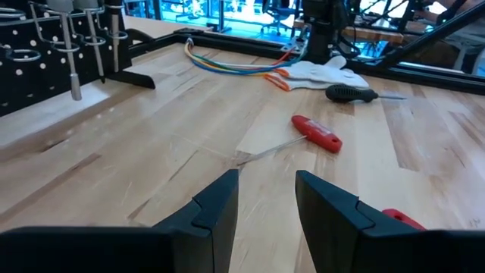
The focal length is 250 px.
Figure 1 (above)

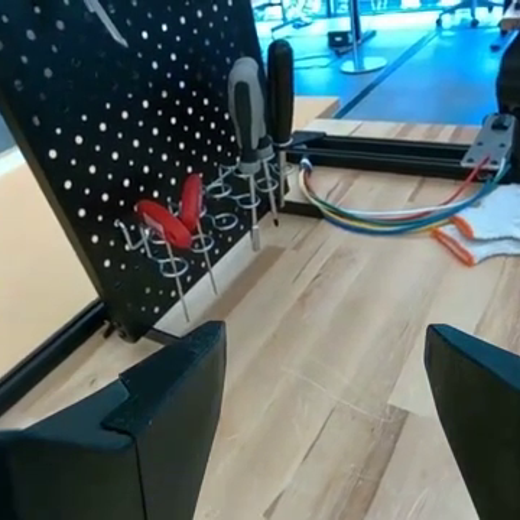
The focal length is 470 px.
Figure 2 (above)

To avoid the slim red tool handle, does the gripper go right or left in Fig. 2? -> right
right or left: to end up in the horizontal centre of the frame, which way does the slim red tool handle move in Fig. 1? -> left
